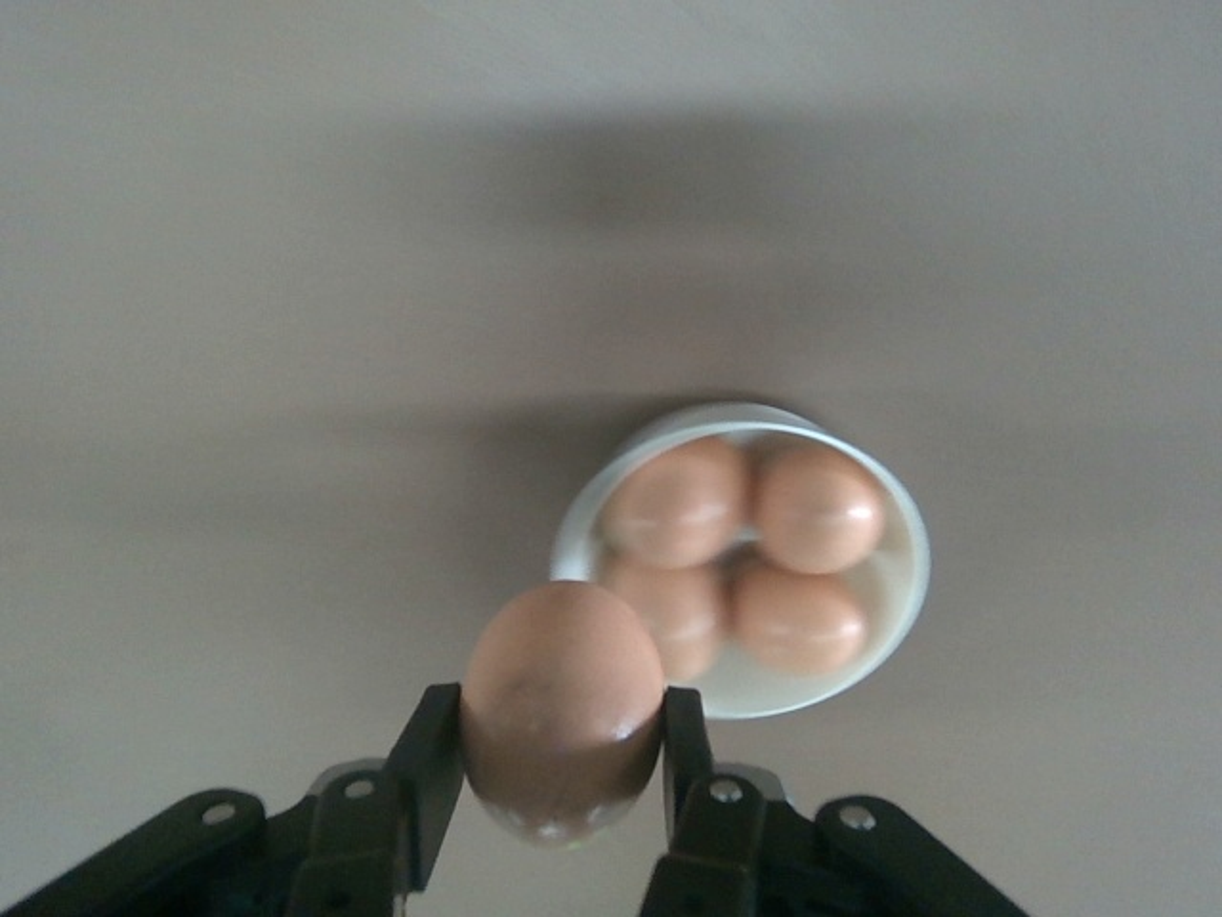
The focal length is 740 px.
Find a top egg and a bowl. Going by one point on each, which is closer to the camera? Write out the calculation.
Top egg: pixel (676, 511), depth ≈ 21.7 cm
Bowl: pixel (888, 581), depth ≈ 24.4 cm
Compare the depths: 21.7 < 24.4
Answer: top egg
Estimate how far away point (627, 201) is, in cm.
22.5
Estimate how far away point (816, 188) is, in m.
0.221
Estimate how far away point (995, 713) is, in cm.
31.0
